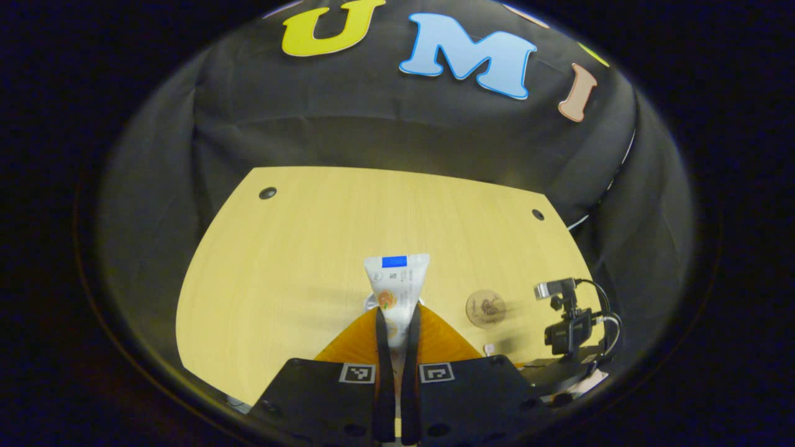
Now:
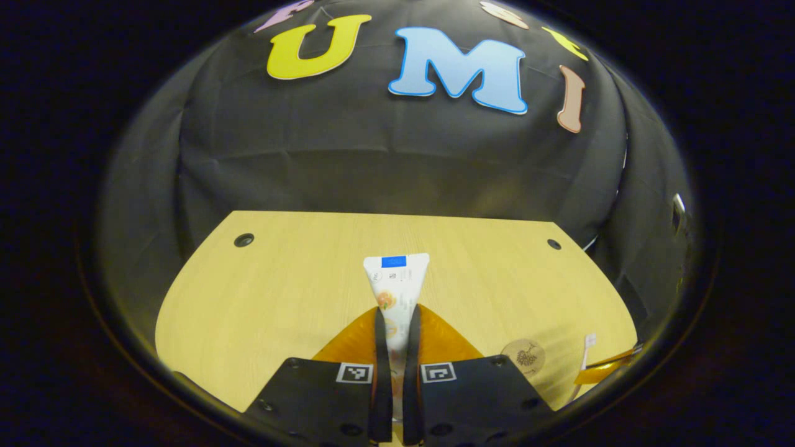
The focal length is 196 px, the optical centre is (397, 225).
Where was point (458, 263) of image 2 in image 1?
[445, 217]
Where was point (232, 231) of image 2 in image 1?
[257, 185]
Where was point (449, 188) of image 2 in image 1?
[448, 154]
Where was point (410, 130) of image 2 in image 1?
[417, 102]
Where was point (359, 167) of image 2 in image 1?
[370, 132]
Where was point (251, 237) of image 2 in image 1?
[273, 190]
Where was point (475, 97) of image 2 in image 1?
[479, 81]
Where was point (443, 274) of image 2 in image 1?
[432, 224]
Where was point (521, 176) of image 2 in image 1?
[515, 150]
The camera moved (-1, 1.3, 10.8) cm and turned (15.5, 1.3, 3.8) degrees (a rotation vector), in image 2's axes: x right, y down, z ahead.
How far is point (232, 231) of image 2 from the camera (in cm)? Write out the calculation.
Same point in image 1: (257, 185)
Lens distortion: too large to triangulate
Estimated depth ~ 39.0 cm
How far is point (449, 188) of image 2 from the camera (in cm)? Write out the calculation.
Same point in image 1: (448, 154)
Lens distortion: too large to triangulate
Estimated depth ~ 55.4 cm
